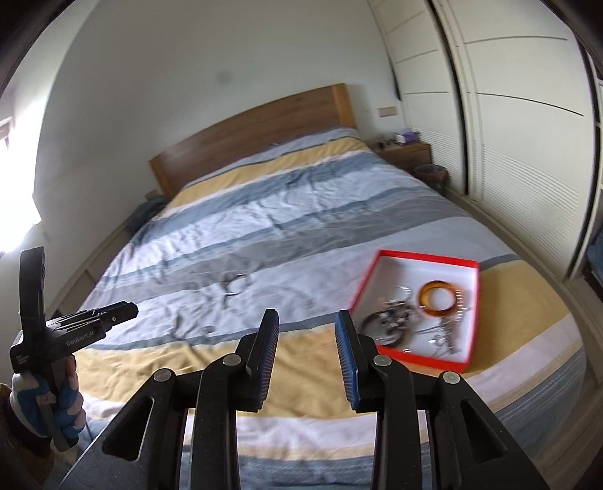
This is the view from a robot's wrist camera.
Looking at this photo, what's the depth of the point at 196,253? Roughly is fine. 0.80 m
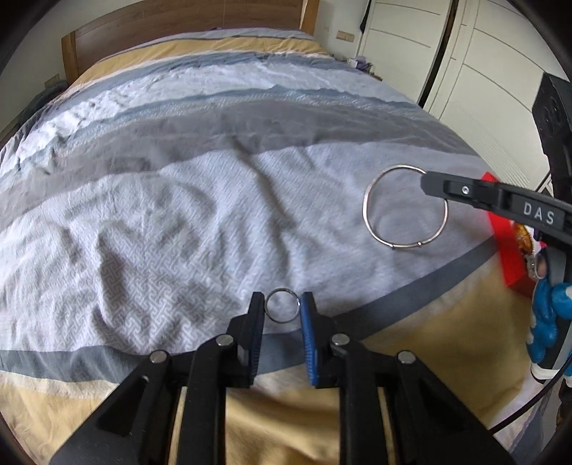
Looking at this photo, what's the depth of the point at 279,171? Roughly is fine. 0.21 m
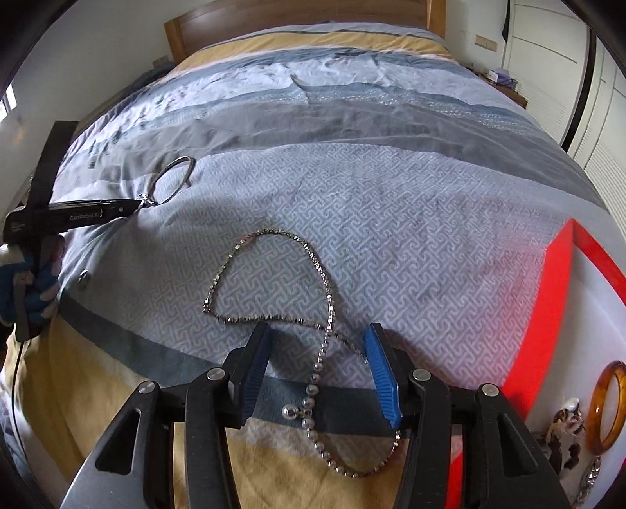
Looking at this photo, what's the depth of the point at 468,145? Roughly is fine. 0.19 m
